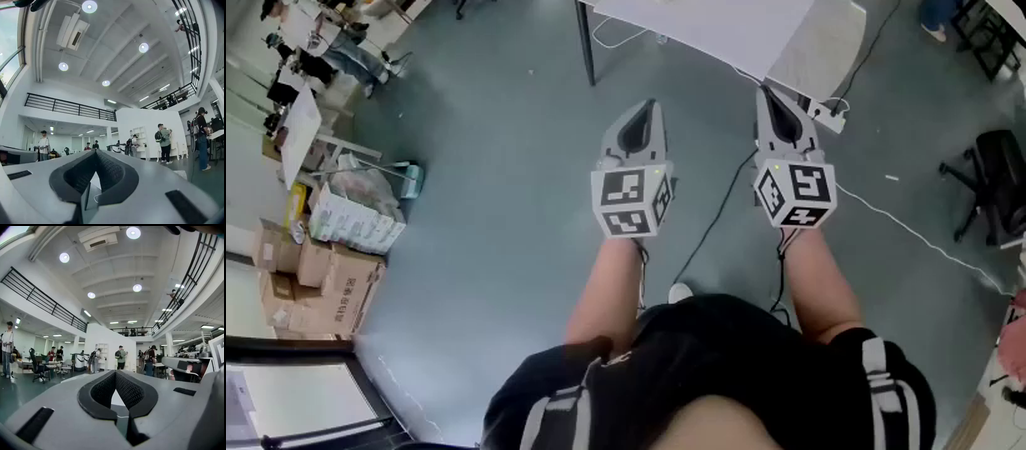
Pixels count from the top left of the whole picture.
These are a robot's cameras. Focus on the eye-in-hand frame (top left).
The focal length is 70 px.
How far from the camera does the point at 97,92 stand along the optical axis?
18.744ft

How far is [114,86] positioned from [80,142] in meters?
7.066

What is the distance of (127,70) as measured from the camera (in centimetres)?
551.4

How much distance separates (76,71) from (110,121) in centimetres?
437.9

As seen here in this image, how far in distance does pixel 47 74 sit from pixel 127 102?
758.2 centimetres

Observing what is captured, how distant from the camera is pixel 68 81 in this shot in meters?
4.254

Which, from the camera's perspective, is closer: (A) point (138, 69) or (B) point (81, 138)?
(A) point (138, 69)

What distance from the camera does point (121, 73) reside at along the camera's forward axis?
5455mm

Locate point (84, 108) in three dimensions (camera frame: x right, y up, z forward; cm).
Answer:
(-169.6, 22.3, 437.7)

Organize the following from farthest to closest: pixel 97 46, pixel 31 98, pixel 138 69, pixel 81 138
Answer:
pixel 81 138 > pixel 138 69 > pixel 97 46 > pixel 31 98

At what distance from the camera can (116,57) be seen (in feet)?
14.432

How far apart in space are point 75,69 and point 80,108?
285.4 centimetres

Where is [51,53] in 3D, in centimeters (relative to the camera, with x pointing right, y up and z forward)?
(-335.9, 354.8, 272.6)

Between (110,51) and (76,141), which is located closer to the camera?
(110,51)

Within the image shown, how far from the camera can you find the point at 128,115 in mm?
4941

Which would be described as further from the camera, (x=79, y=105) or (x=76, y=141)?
(x=76, y=141)

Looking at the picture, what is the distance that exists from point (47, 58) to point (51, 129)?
4.698 m

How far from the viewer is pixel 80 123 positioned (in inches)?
145.30

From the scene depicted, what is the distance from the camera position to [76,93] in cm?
438.7

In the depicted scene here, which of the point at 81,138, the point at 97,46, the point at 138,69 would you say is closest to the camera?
the point at 97,46

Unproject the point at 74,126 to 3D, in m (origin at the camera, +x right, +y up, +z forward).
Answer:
(-2.670, -1.095, 4.758)

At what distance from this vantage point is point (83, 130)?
5831mm

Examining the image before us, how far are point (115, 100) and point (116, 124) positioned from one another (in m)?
2.351
